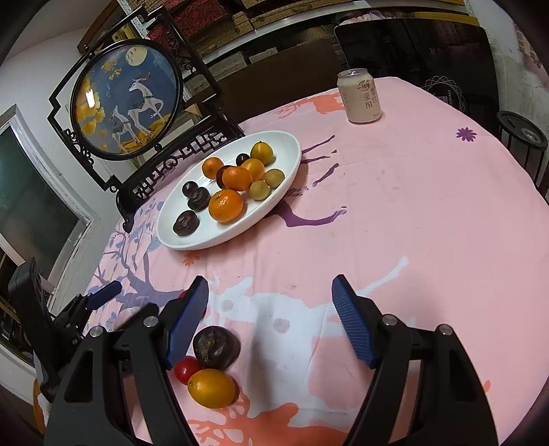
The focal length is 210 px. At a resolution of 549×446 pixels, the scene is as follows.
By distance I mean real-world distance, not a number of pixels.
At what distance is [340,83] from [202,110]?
1040mm

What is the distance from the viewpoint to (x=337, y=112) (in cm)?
37.3

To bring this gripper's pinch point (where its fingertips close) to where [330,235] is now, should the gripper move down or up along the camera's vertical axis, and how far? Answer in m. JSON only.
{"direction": "up", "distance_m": 0.026}

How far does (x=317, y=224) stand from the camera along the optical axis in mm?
215

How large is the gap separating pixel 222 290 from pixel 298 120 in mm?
370

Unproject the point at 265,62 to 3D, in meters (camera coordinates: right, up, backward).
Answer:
(-0.032, 0.829, -0.850)

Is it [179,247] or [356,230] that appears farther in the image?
[179,247]

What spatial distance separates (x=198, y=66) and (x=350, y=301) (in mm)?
504

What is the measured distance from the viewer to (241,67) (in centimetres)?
91.4

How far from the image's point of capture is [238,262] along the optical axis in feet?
0.751

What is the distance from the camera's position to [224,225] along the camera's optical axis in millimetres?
274

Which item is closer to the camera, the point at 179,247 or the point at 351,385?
the point at 351,385

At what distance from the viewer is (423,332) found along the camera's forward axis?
0.068m

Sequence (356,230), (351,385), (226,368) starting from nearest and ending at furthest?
(351,385) → (226,368) → (356,230)

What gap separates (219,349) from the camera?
0.148m

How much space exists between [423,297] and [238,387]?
163mm

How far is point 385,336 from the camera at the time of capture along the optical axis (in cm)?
6.7

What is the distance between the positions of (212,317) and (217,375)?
72mm

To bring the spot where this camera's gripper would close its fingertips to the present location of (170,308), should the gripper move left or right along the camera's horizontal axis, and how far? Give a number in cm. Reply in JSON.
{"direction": "left", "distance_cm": 4.8}

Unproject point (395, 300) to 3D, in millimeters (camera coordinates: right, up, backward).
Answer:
(93, -58, -131)

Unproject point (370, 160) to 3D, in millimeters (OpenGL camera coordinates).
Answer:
(125, 81, -238)

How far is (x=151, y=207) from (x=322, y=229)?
434 mm

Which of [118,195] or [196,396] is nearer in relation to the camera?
[196,396]

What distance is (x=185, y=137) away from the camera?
450mm

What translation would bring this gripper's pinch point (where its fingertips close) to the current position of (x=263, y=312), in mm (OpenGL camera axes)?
(-9, -42, -48)

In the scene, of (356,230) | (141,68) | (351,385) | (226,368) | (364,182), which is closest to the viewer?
(351,385)

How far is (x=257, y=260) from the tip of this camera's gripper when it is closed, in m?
0.090
